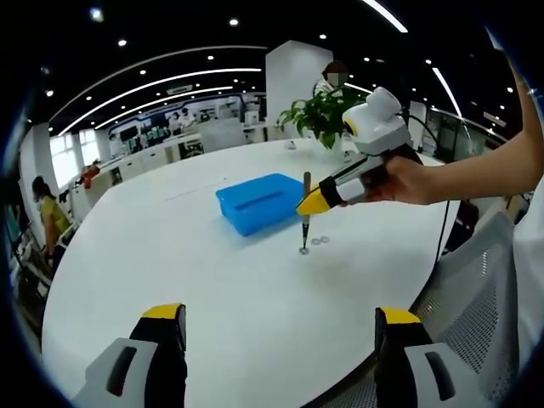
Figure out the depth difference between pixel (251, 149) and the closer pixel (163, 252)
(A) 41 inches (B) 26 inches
B
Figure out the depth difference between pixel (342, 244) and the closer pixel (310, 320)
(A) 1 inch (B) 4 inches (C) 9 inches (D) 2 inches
B
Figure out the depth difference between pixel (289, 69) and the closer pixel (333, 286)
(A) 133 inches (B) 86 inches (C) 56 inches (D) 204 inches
B
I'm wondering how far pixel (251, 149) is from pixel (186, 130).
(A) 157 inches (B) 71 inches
A
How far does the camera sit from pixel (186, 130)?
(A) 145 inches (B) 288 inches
A
